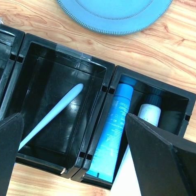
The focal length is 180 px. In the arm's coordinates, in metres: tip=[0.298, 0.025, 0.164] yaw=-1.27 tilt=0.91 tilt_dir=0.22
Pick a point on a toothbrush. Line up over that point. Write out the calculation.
Toothbrush: at (54, 109)
Where the gripper would land: (63, 110)
Gap right in the image ≈ -0.013 m
Gap up in the image ≈ 0.001 m
Image right, in the arm's axes = (cos(yaw), sin(yaw)) = (cos(-1.27), sin(-1.27)) = (0.296, -0.955)
Image up, in the arm's axes = (-sin(yaw), cos(yaw)) = (0.955, 0.296)
Move = gap right * image right + gap up * image up = -0.013 * (0.296, -0.955) + 0.001 * (0.955, 0.296) = (-0.003, 0.013) m
New position = tip + move = (0.298, 0.025) + (-0.003, 0.013) = (0.295, 0.038) m
Length of the move = sqrt((-0.003)^2 + 0.013^2) = 0.013 m
Lined up before moving (within 0.02 m)? 0.013 < 0.02, so yes
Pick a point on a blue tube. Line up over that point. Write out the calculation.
Blue tube: at (113, 130)
Where the gripper would land: (63, 110)
Gap right in the image ≈ 0.076 m
Gap up in the image ≈ -0.030 m
Image right, in the arm's axes = (cos(yaw), sin(yaw)) = (cos(-1.27), sin(-1.27)) = (0.296, -0.955)
Image up, in the arm's axes = (-sin(yaw), cos(yaw)) = (0.955, 0.296)
Move = gap right * image right + gap up * image up = 0.076 * (0.296, -0.955) + (-0.030) * (0.955, 0.296) = (-0.006, -0.081) m
New position = tip + move = (0.298, 0.025) + (-0.006, -0.081) = (0.292, -0.056) m
Length of the move = sqrt((-0.006)^2 + (-0.081)^2) = 0.081 m
Lined up before moving (within 0.02 m)? 0.081 >= 0.02, so no
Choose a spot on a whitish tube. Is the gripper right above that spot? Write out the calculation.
Whitish tube: at (148, 114)
Where the gripper would land: (63, 110)
Gap right in the image ≈ 0.134 m
Gap up in the image ≈ -0.007 m
Image right, in the arm's axes = (cos(yaw), sin(yaw)) = (cos(-1.27), sin(-1.27)) = (0.296, -0.955)
Image up, in the arm's axes = (-sin(yaw), cos(yaw)) = (0.955, 0.296)
Move = gap right * image right + gap up * image up = 0.134 * (0.296, -0.955) + (-0.007) * (0.955, 0.296) = (0.033, -0.130) m
New position = tip + move = (0.298, 0.025) + (0.033, -0.130) = (0.331, -0.105) m
Length of the move = sqrt(0.033^2 + (-0.130)^2) = 0.134 m
Lined up (within 0.02 m)? 0.134 >= 0.02, so no
